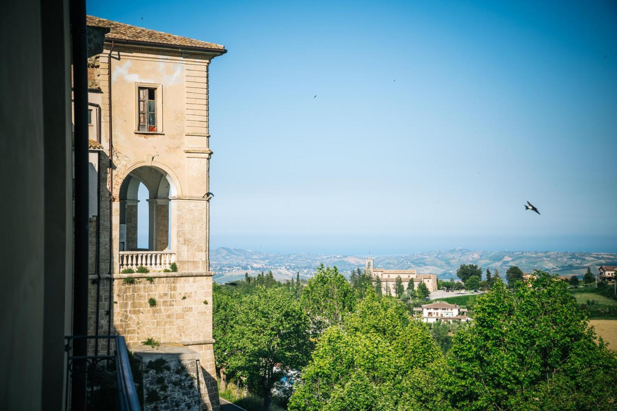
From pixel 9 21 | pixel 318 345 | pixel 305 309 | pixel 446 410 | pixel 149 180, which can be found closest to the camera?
pixel 9 21

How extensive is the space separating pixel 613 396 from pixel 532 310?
7208 mm

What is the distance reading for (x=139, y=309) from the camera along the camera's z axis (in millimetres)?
21328

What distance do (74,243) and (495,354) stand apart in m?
28.8

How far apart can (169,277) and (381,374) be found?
18104mm

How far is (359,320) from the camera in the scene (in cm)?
4772

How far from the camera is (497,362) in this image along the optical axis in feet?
103

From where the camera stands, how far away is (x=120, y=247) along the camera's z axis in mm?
24938

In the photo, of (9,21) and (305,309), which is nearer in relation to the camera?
(9,21)

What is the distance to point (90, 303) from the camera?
67.9 feet

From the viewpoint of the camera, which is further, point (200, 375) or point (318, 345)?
point (318, 345)

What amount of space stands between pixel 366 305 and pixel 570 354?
2165 centimetres

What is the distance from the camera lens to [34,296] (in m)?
5.36

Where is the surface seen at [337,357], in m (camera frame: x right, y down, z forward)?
(1.86, 9.66, 35.34)

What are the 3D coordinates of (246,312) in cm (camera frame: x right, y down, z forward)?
(-573, 994, 5191)

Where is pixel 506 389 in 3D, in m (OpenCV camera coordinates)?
(11.08, 10.31, 31.20)

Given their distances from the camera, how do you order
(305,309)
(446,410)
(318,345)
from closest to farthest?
1. (446,410)
2. (318,345)
3. (305,309)

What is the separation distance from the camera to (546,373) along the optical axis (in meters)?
33.1

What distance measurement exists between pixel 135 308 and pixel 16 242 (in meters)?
17.8

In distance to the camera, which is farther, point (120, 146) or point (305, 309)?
point (305, 309)

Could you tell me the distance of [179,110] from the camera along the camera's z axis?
74.3 feet

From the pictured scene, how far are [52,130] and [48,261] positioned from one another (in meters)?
1.57

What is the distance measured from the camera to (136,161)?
21812mm
